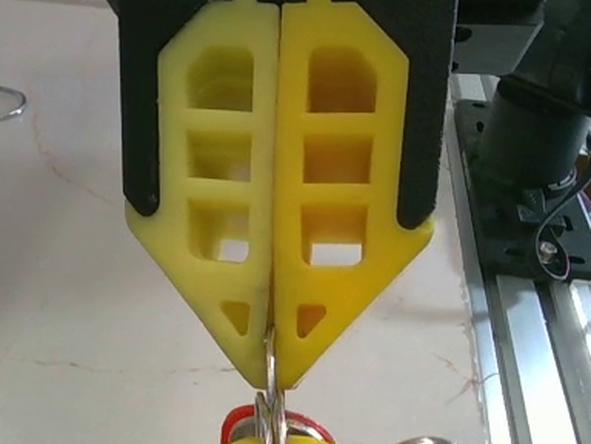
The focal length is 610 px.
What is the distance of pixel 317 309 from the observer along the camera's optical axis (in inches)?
3.87

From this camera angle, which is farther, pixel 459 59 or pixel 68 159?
pixel 68 159

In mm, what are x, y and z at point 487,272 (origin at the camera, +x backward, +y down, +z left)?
(-354, 29, -110)

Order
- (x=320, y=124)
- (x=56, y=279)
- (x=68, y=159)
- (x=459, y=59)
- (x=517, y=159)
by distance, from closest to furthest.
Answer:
(x=320, y=124) → (x=459, y=59) → (x=56, y=279) → (x=517, y=159) → (x=68, y=159)

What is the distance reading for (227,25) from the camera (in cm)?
9.2

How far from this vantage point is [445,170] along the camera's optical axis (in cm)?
43.1

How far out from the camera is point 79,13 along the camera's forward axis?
0.607 m

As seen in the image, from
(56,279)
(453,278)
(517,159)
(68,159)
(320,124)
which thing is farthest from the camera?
(68,159)

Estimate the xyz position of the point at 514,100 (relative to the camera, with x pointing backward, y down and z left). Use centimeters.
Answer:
(-36.8, -7.2, -13.0)

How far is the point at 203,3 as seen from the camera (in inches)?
3.64

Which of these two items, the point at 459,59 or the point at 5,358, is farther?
the point at 5,358

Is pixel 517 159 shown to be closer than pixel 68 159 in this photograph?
Yes

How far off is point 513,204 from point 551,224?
0.026 m

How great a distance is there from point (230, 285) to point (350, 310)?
0.020 metres

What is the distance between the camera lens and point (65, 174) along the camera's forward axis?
0.395 m

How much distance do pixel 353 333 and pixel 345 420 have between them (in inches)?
2.00

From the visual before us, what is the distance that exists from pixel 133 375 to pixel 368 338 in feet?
0.386

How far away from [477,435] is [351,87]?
21.9 centimetres

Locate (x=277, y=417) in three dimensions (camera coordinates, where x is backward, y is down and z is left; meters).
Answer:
(-0.091, 0.030, 0.003)

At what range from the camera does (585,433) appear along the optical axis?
0.274 metres

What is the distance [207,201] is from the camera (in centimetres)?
9.6

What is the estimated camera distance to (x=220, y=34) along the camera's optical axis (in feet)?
0.302
